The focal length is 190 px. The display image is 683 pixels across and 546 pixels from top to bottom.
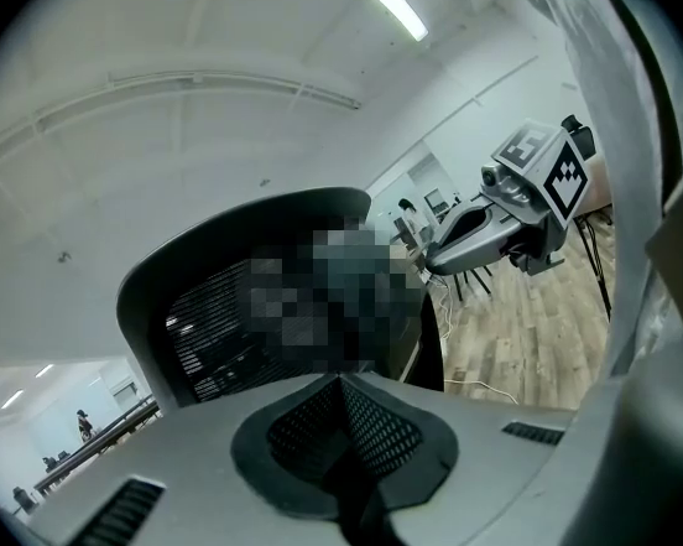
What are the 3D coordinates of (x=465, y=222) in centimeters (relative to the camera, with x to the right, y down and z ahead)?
(14.7, -6.1, 19.2)

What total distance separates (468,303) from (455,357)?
2.560ft

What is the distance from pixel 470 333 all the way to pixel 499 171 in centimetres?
164.7

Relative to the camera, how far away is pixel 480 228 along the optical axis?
16.0 cm

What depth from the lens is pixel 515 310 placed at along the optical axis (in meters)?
1.191

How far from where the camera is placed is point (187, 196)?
8.167 feet

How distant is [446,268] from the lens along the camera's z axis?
0.576 feet

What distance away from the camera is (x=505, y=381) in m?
0.767

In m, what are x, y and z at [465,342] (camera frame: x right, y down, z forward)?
(1.018, 0.565, 1.298)

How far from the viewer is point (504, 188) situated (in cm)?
14.7

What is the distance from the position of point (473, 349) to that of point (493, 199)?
1473 mm

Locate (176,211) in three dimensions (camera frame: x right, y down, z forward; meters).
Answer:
(-2.897, -1.105, 2.562)

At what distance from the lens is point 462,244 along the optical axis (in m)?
0.168

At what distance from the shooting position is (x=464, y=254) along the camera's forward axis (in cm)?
16.1

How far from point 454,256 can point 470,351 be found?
4.813 ft

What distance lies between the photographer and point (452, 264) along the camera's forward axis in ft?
0.560
